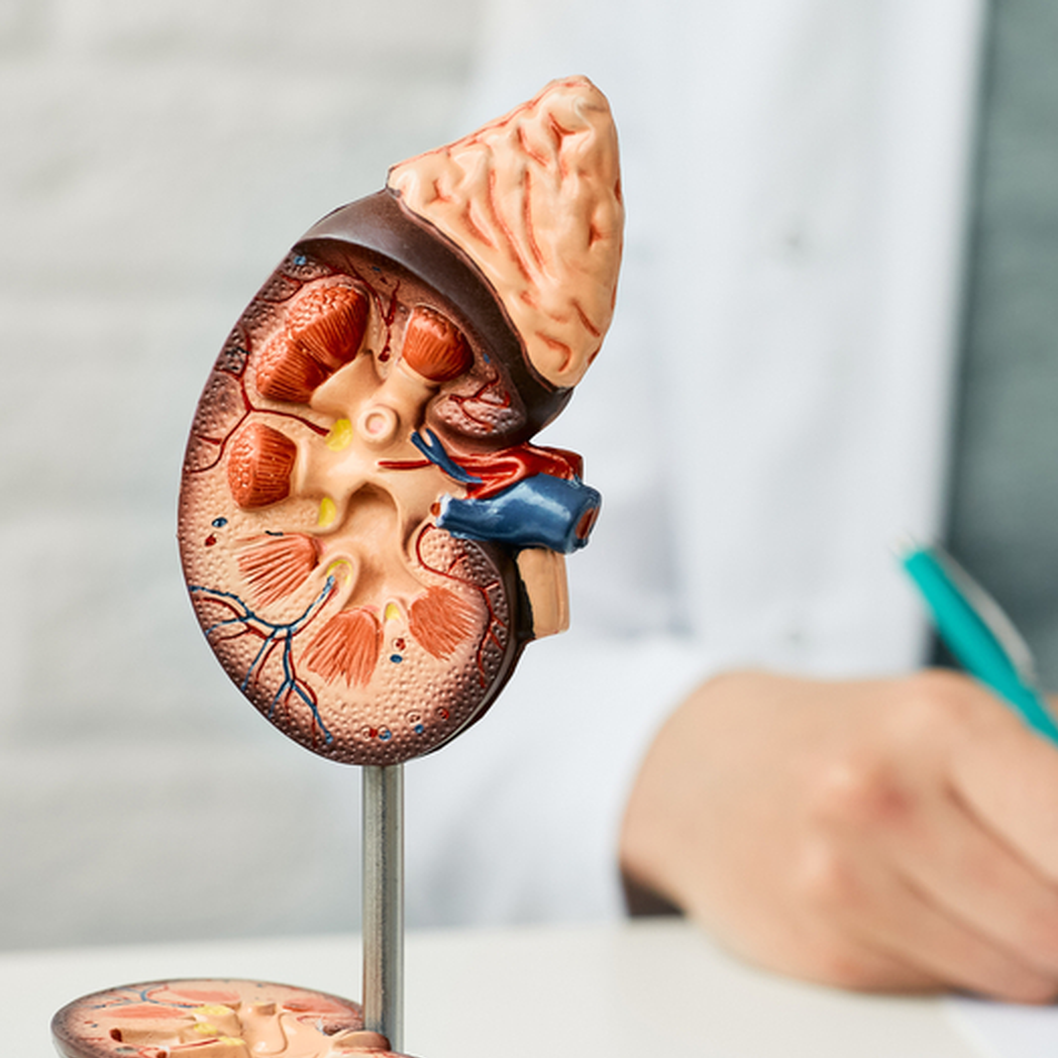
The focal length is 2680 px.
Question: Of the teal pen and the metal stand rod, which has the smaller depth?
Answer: Depth-wise, of the teal pen and the metal stand rod, the nearer is the metal stand rod.

